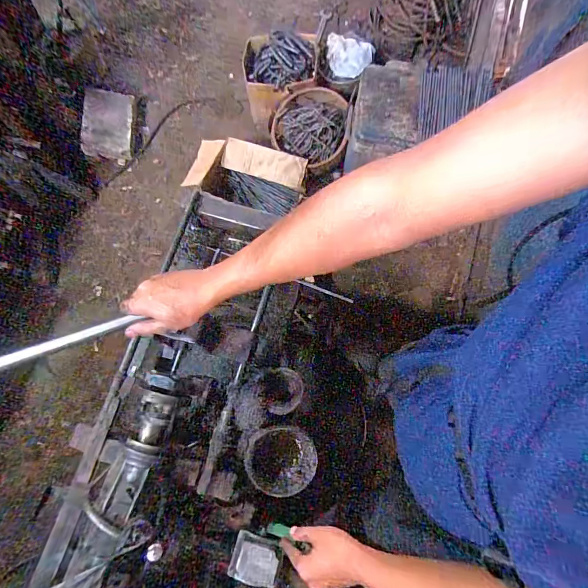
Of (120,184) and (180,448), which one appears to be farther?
(120,184)

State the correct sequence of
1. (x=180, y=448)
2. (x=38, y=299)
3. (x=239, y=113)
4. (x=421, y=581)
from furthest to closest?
(x=239, y=113)
(x=38, y=299)
(x=180, y=448)
(x=421, y=581)

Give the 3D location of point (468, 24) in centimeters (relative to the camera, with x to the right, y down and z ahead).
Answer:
(84.8, -130.7, 174.9)

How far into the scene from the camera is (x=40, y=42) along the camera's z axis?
1.41 m

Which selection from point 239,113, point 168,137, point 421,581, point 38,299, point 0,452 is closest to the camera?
point 421,581

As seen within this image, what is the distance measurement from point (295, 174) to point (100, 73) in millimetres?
1022

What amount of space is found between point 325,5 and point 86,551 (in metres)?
2.32

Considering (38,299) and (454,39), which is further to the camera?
(454,39)

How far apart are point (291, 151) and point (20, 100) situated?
43.34 inches

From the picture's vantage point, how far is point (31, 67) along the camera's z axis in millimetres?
1417

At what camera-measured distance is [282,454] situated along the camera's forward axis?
0.65 metres

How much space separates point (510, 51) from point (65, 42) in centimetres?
196.1

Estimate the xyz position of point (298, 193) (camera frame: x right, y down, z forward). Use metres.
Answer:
(0.017, -0.413, 1.486)

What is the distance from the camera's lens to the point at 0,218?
1264mm

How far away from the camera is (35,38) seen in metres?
1.38

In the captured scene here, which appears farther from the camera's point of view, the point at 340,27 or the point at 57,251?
the point at 340,27

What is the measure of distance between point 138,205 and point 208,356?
114.8 cm

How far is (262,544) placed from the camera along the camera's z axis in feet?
2.06

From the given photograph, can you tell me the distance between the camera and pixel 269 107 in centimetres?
148.5

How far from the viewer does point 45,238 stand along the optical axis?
52.81 inches

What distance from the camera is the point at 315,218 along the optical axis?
13.42 inches

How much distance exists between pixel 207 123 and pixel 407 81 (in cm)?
92.8

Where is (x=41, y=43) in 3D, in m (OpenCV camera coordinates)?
(-0.994, -0.985, 1.419)
